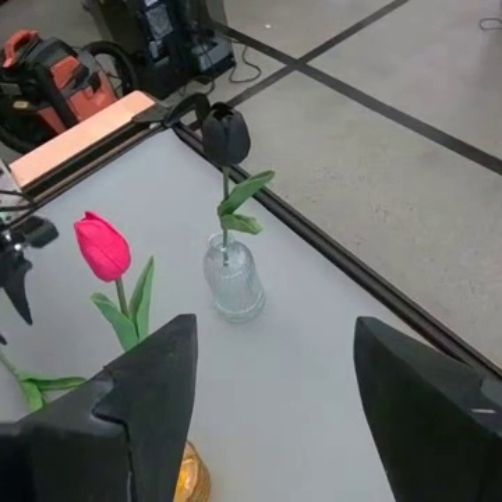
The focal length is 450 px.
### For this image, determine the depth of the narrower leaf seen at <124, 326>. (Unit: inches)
About 12.0 inches from the camera.

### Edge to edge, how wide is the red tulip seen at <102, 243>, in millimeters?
It measures about 26 millimeters.

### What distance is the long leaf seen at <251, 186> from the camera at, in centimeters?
37.1 centimeters.

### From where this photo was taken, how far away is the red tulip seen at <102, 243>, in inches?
Roughly 11.0 inches from the viewpoint.

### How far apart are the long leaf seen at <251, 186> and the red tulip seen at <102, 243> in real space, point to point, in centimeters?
They're about 14.1 centimeters apart.

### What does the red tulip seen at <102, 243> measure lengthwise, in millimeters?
That's around 45 millimeters.

